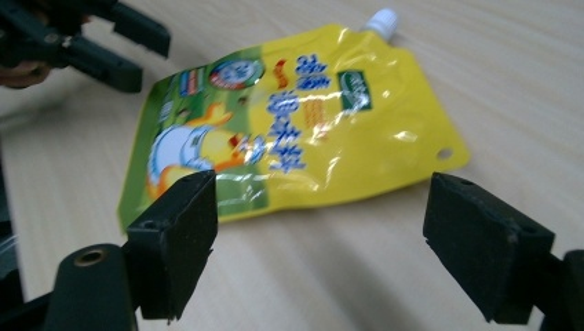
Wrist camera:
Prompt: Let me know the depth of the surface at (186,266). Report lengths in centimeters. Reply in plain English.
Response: The range from the camera to the surface at (186,266) is 7.4 cm.

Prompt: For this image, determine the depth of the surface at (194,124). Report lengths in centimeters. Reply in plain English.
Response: In this image, the depth of the surface at (194,124) is roughly 19.6 cm.

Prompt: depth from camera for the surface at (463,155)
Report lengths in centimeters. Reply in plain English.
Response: Relative to the camera, the surface at (463,155) sits at a depth of 15.4 cm.

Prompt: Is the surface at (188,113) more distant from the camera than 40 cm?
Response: Nope.

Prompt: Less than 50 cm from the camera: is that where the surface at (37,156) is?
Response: Yep.

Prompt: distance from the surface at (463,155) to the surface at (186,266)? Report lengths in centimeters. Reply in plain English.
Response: A straight line from the surface at (463,155) to the surface at (186,266) would be 14.3 cm long.

